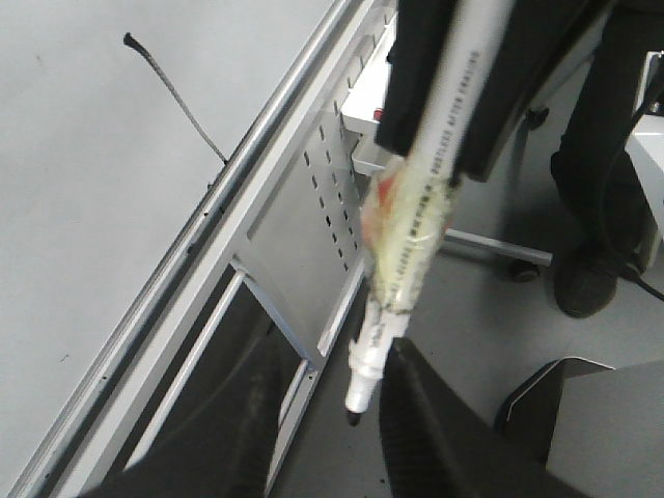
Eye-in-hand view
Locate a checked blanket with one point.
I can't spot any checked blanket.

how far is the spot at (173,85) from the marker seen at (415,208) in real life
Reply in plain English.
The estimated distance from the spot at (173,85) to the marker seen at (415,208) is 300 millimeters.

depth of the spot at (461,448)
Reply in plain English.
The distance from the camera to the spot at (461,448) is 72 millimeters.

What distance is the spot at (221,186) from the camera at? Reply in plain English.
The depth of the spot at (221,186) is 418 millimeters.

